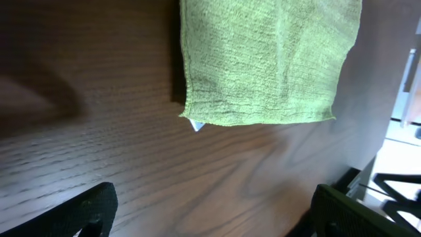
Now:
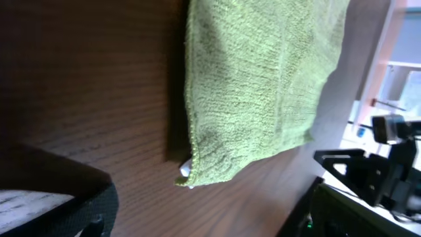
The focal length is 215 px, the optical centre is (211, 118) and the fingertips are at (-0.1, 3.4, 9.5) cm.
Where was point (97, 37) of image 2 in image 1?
out of view
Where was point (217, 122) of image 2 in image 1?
[216, 75]
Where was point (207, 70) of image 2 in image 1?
[202, 28]
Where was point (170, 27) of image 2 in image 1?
out of view
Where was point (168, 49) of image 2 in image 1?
[167, 8]
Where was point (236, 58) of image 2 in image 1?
[230, 22]
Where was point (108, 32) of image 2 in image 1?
out of view
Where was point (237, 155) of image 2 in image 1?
[240, 111]
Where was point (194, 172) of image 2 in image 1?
[189, 101]
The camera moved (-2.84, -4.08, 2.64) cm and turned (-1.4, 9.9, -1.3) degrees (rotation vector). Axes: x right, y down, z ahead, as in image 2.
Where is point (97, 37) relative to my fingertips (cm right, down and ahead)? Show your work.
Match in image 1: out of view, so can't triangulate
Estimated depth ≈ 7.5 cm
Right of the camera = (x - centre x) × depth / focal length = (97 - 211) × 7.5 / 215 = -4.0 cm
Down from the camera = (y - centre y) × depth / focal length = (37 - 118) × 7.5 / 215 = -2.8 cm
Offset = (right, down, depth) - fingertips = (-4.0, -2.8, 7.5) - (-0.1, 3.4, 9.5) = (-3.9, -6.2, -2.0) cm
Would the fingertips close on that exact spot? no
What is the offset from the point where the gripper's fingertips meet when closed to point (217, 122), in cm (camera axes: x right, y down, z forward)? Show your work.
Match in image 1: (216, 75)
Lens distortion: small
Corrected for the turn = (216, 75) rotated by (1.4, -9.9, 1.3) degrees = (180, 69)
Shift in y = 69 - 122 = -53 px
Pixels from centre = 69 - 118 = -49 px
Depth = (focal length × move down - pixels from centre × move ahead) / shift = (215 × (-4.08) - (-49) × 2.64) / (-53) = (-877.2 - (-129.36)) / (-53) = -747.84 / (-53) = 14.1 cm
Right of the camera = (x - centre x) × depth / focal length = (217 - 211) × 14.1 / 215 = 0.4 cm
Down from the camera = (y - centre y) × depth / focal length = (122 - 118) × 14.1 / 215 = 0.3 cm
Offset = (right, down, depth) - fingertips = (0.4, 0.3, 14.1) - (-0.1, 3.4, 9.5) = (0.5, -3.1, 4.6) cm
Would the fingertips close on that exact spot? no
